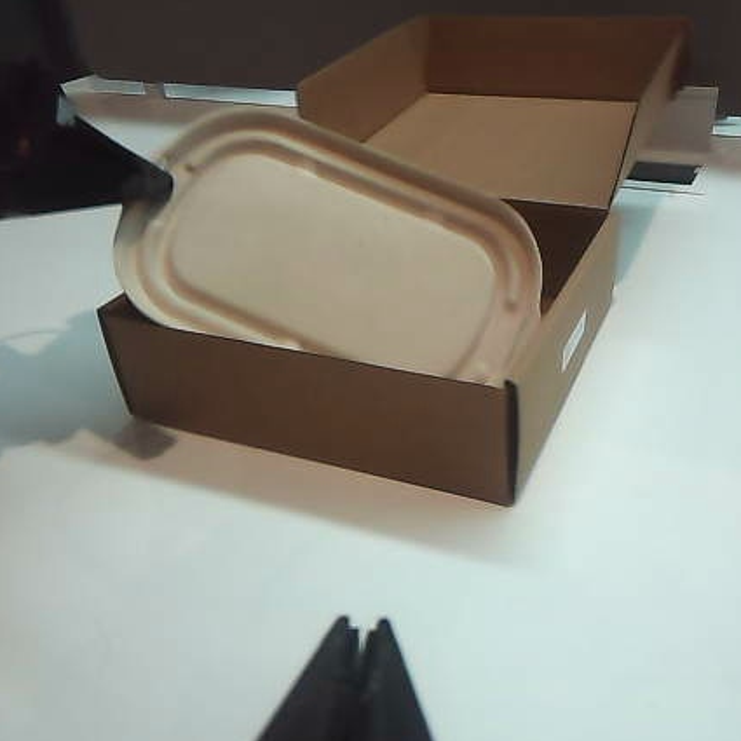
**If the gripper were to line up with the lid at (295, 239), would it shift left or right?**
Left, that's it.

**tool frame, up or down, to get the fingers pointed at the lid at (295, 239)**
It's down in the gripper's frame.

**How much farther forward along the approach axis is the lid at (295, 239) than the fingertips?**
28.9 cm along the approach axis.

